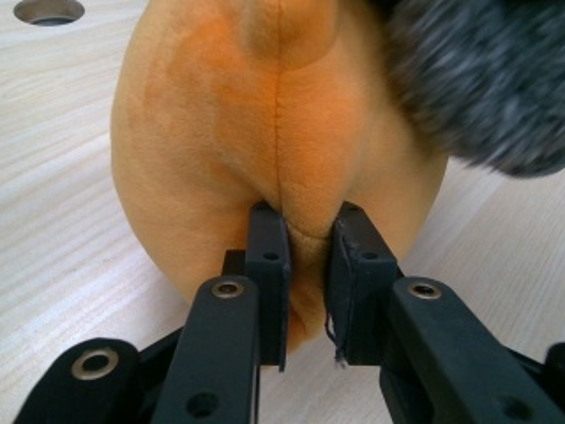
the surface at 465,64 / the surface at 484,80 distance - 0.006 metres.
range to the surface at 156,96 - 0.083 metres.
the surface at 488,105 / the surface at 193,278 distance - 0.086 metres.
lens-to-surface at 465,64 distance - 0.086 metres.
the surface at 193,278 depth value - 0.106 metres.
